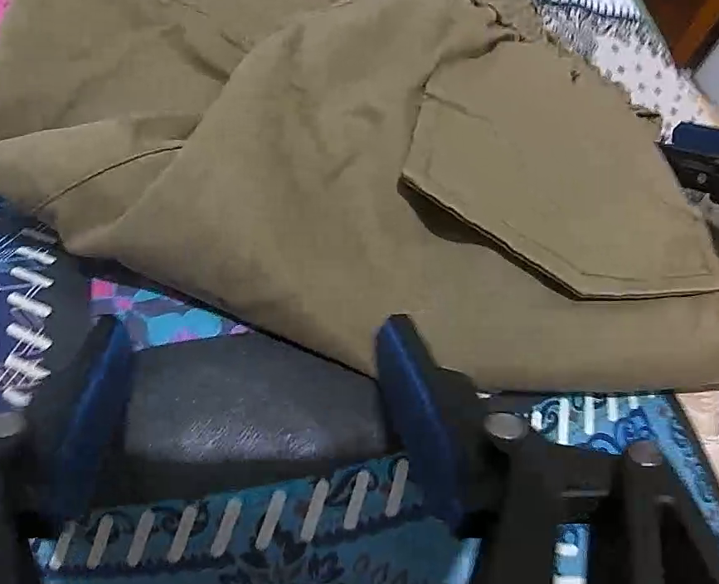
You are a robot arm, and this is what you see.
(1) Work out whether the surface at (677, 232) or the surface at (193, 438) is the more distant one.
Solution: surface at (677, 232)
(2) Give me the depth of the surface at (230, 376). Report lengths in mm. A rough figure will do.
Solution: 126
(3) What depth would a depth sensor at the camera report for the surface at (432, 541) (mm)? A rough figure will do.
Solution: 113
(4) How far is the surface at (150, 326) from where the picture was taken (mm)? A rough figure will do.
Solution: 129
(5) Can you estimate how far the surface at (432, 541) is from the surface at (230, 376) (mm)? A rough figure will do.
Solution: 66
